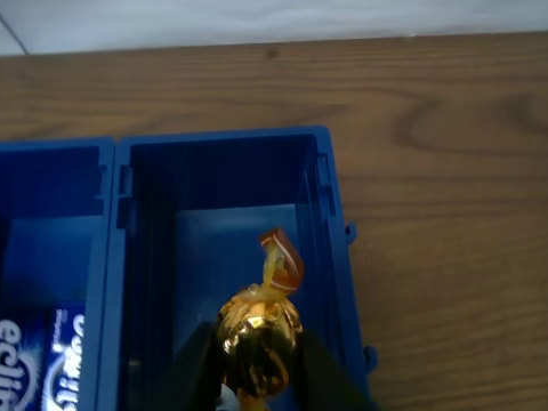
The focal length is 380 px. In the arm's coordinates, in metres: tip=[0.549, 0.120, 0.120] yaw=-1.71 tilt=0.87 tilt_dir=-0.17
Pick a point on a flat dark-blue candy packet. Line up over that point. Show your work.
Flat dark-blue candy packet: at (15, 354)
Going straight down, the gripper lands at: (270, 323)
Error right in the image ≈ -0.121 m
Error up in the image ≈ -0.011 m
Image right, in the arm's axes = (cos(yaw), sin(yaw)) = (cos(-1.71), sin(-1.71)) = (-0.139, -0.990)
Image up, in the arm's axes = (-sin(yaw), cos(yaw)) = (0.990, -0.139)
Move = error right * image right + error up * image up = -0.121 * (-0.139, -0.990) + (-0.011) * (0.990, -0.139) = (0.006, 0.121) m
New position = tip + move = (0.549, 0.120) + (0.006, 0.121) = (0.555, 0.241) m
Length of the move = sqrt(0.006^2 + 0.121^2) = 0.121 m
Lined up before moving (within 0.02 m)? 0.121 >= 0.02, so no
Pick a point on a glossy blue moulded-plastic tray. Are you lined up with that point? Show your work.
Glossy blue moulded-plastic tray: at (118, 228)
Going straight down, the gripper lands at: (270, 323)
Error right in the image ≈ -0.063 m
Error up in the image ≈ 0.041 m
Image right, in the arm's axes = (cos(yaw), sin(yaw)) = (cos(-1.71), sin(-1.71)) = (-0.139, -0.990)
Image up, in the arm's axes = (-sin(yaw), cos(yaw)) = (0.990, -0.139)
Move = error right * image right + error up * image up = -0.063 * (-0.139, -0.990) + 0.041 * (0.990, -0.139) = (0.049, 0.057) m
New position = tip + move = (0.549, 0.120) + (0.049, 0.057) = (0.598, 0.177) m
Length of the move = sqrt(0.049^2 + 0.057^2) = 0.075 m
Lined up (within 0.02 m)? 0.075 >= 0.02, so no
